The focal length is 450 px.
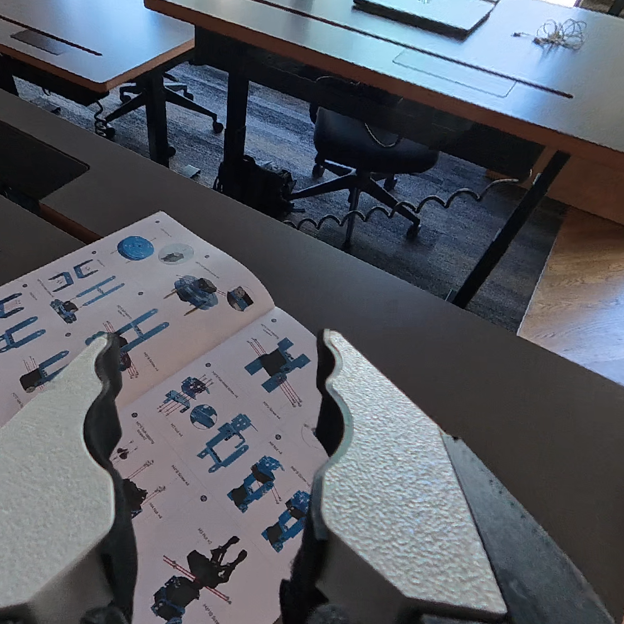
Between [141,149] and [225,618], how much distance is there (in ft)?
8.769

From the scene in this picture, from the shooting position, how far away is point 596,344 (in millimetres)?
2144

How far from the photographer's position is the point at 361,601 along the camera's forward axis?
0.213ft

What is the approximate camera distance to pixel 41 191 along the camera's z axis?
0.542 m

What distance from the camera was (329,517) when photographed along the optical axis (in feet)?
0.236

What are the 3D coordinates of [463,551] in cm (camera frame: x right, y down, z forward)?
(2.2, 3.7, 7.0)

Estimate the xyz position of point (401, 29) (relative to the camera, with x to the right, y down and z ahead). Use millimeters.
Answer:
(197, -689, 1294)

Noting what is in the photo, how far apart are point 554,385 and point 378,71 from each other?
864 mm

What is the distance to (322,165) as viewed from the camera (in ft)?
8.223

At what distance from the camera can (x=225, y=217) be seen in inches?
22.55

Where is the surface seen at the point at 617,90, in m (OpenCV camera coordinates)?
(0.638, -0.465, 1.212)

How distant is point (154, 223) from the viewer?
0.539 meters

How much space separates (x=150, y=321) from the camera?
1.383 ft

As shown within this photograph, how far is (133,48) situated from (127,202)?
1.534 m

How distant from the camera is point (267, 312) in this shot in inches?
18.74
